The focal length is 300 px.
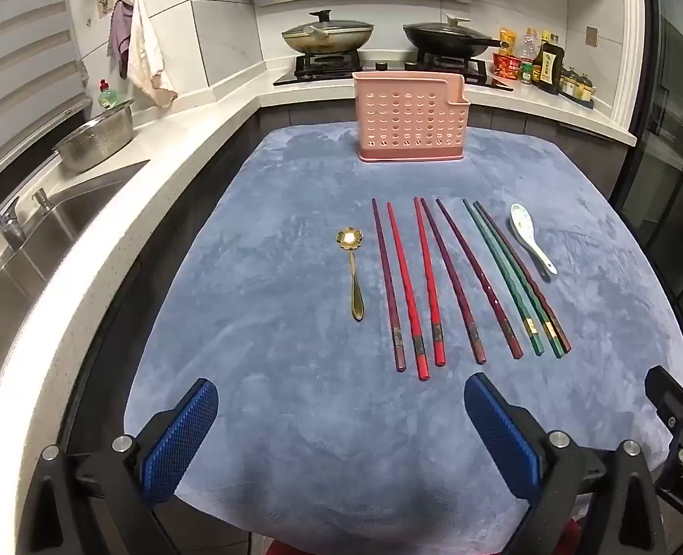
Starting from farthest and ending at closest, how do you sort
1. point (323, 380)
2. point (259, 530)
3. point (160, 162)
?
1. point (160, 162)
2. point (323, 380)
3. point (259, 530)

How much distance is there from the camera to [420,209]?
377mm

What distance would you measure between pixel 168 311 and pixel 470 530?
1.185ft

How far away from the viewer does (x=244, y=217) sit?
0.400m

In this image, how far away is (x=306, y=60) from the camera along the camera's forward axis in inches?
33.38

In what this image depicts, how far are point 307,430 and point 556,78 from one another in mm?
1379

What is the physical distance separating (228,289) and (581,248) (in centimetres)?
45.8

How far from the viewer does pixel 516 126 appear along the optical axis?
731 mm

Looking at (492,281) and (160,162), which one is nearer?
(492,281)

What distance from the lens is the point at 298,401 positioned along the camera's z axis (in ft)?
0.752

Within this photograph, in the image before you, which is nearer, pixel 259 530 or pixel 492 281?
pixel 259 530

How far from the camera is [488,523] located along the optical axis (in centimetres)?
14.5

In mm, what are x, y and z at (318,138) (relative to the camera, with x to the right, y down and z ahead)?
(-45, -279, 560)

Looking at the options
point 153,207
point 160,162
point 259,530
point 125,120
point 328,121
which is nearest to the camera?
point 259,530

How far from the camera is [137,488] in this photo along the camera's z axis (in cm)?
4.6

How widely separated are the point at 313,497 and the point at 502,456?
16.5 cm

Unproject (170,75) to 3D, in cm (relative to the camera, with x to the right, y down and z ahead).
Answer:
(-50.6, -60.9, 64.1)

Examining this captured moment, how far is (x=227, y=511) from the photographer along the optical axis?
167 mm

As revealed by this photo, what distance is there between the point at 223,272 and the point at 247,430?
0.188 m

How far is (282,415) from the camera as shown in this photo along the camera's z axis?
0.222 m

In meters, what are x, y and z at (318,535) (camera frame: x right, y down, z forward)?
(-0.016, 0.182, 0.156)

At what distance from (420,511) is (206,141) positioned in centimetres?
61.8
